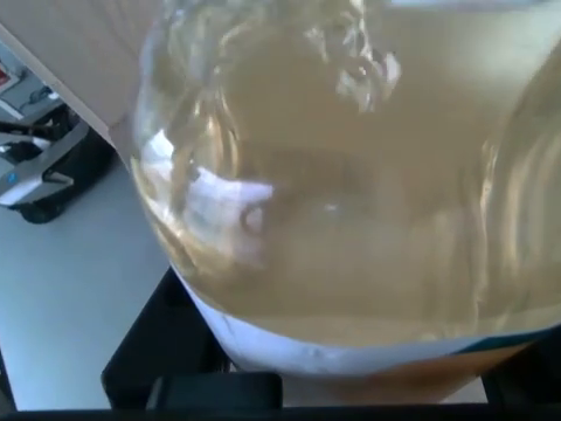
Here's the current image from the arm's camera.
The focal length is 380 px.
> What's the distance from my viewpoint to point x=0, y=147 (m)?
Approx. 1.68 m.
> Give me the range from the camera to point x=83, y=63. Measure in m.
Approx. 0.64 m.
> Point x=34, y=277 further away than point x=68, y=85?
Yes.
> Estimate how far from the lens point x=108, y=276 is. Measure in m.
Approx. 1.45 m.
